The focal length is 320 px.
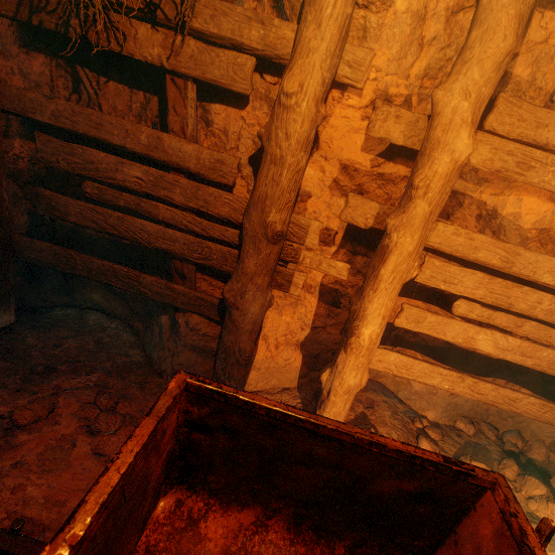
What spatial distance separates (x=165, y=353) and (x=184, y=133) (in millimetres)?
2195

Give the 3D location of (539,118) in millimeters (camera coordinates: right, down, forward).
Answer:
(1955, -1179, 2370)

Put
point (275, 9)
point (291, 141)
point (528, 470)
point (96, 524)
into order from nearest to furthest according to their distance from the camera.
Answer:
point (96, 524), point (291, 141), point (275, 9), point (528, 470)

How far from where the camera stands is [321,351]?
384cm

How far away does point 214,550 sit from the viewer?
1.42 metres

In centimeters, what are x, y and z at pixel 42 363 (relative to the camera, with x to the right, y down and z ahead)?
(-234, 87, 331)

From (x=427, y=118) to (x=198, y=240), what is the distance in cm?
217

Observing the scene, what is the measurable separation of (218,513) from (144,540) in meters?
0.33

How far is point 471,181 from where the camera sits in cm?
291

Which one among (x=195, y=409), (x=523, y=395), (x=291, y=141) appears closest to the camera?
(x=195, y=409)

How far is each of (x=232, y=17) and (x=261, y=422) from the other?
2.77 metres

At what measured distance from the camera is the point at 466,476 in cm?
128

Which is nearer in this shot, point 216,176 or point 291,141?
point 291,141

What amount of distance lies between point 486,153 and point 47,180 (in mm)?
4211

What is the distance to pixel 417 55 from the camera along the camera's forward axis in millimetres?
2456

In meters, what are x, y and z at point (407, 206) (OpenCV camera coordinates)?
(1.00, -0.53, 2.44)

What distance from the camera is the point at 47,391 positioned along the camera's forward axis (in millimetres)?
2927

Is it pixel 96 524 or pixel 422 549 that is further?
pixel 422 549

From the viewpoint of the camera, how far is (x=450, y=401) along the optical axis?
13.0 ft

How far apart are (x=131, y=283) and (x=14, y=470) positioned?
5.64 ft

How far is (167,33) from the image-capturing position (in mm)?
2599

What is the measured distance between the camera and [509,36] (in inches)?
79.7

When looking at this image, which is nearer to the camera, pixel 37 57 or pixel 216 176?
pixel 216 176
